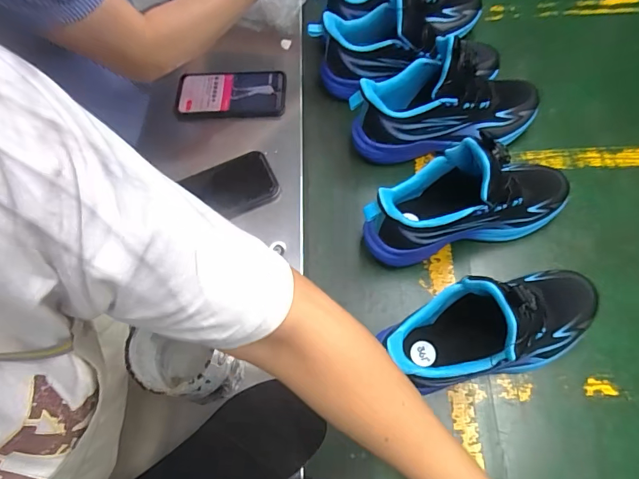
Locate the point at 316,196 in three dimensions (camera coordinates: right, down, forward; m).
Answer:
(-0.005, -0.064, 0.628)

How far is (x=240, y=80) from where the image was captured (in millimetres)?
663

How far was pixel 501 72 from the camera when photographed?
0.65 metres

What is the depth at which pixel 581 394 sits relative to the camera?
1.556ft

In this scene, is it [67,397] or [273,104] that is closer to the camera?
[67,397]

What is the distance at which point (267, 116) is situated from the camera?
644mm

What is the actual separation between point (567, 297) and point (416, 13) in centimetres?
39.5

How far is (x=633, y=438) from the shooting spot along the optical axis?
0.45 m

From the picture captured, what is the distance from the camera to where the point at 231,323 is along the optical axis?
232 mm

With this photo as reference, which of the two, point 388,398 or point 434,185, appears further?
point 434,185

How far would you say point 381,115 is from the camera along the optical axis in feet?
1.77

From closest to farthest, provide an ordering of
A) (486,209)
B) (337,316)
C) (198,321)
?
(198,321), (337,316), (486,209)

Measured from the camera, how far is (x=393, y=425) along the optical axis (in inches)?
10.52

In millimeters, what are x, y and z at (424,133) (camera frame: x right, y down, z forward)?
(140, -141, 560)

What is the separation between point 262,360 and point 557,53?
0.71 meters

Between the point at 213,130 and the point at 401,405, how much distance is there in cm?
51.8

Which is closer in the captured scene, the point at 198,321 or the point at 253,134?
the point at 198,321

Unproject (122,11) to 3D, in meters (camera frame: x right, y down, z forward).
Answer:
(-0.238, -0.275, 0.510)

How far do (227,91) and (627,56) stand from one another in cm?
64.6

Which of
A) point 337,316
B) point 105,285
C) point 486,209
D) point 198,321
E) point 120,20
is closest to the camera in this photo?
point 105,285

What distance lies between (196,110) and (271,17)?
21.9cm

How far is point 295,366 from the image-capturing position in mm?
266

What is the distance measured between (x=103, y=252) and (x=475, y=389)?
43.4 cm
